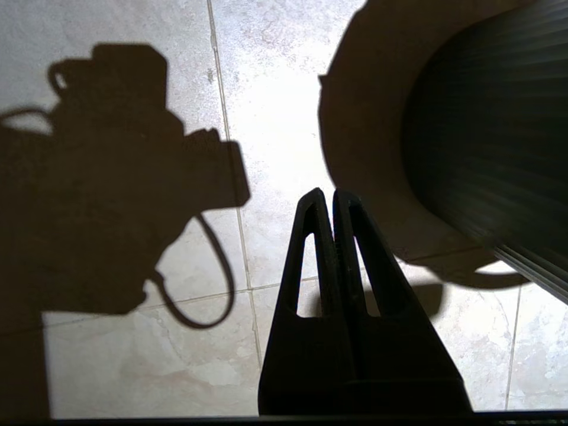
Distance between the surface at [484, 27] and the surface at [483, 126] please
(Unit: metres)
Just about 0.119 m.

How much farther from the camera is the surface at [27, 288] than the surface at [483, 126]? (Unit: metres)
It's 0.104 m farther away.

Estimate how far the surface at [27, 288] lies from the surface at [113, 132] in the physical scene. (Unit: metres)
My estimate is 0.161 m.

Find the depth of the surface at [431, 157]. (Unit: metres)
About 0.311 m from the camera.

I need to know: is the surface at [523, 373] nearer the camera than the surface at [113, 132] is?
No.

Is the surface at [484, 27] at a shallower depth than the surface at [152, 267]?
Yes.

